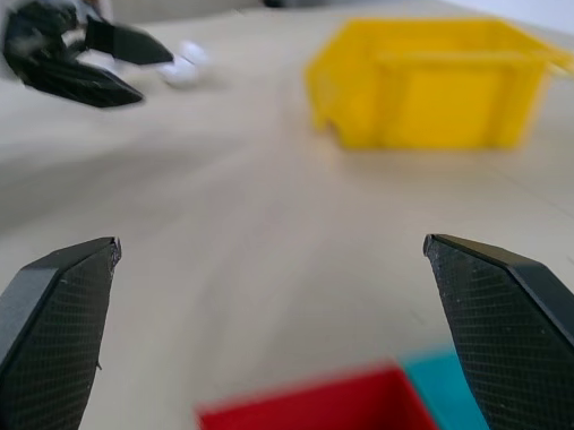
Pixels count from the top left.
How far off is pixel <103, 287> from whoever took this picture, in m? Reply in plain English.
The range from the camera to pixel <103, 287> is 0.089 meters.
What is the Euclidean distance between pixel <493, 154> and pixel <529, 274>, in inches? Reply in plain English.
The distance from pixel <493, 154> to pixel <529, 274> is 13.5 inches.
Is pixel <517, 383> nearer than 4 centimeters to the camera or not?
No.
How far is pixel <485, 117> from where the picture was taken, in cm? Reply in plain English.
Looking through the camera, pixel <485, 117> is about 36.5 centimeters away.
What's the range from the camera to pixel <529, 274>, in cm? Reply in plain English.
The distance between the lens and pixel <529, 274> is 7.5 centimeters.
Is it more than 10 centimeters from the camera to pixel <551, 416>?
No.
